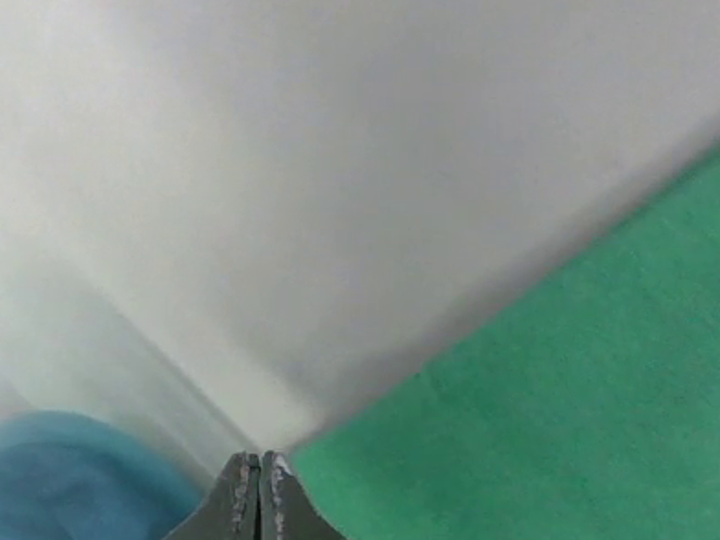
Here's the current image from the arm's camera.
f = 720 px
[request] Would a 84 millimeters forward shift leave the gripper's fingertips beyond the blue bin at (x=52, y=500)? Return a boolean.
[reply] true
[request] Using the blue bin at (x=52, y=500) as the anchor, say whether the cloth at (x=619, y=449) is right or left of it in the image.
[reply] right
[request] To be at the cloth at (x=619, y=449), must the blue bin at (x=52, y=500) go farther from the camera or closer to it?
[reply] closer
